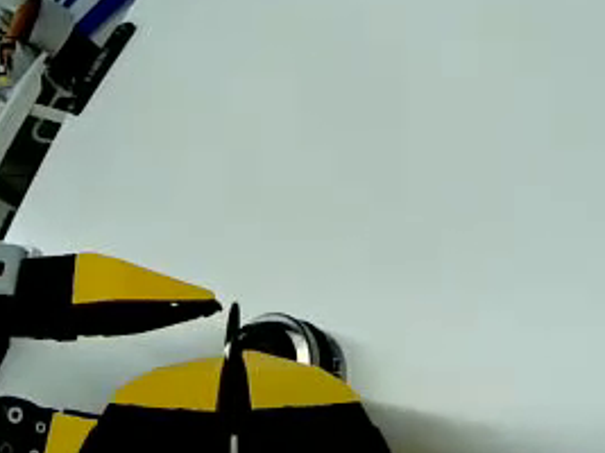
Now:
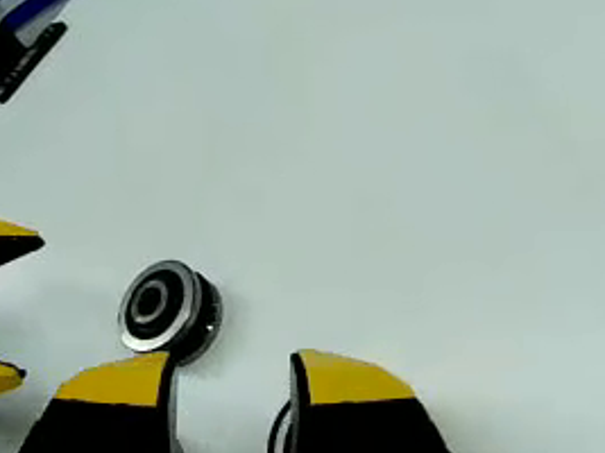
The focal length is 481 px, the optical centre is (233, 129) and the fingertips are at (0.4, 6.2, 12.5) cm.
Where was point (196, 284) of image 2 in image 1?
[307, 332]
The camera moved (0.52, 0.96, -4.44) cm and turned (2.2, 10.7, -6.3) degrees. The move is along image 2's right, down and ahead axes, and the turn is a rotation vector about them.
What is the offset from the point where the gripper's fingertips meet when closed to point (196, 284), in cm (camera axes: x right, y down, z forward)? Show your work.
Same point in image 1: (307, 332)
Lens distortion: too large to triangulate
Depth by eye ≈ 17.8 cm
Right of the camera ≈ -1.4 cm
Down from the camera ≈ 6.0 cm
From the fingertips = (right, down, depth) − fingertips = (-1.4, 6.0, 17.8) − (0.4, 6.2, 12.5) = (-1.8, -0.2, 5.3) cm
Is that point where the fingertips would close? no
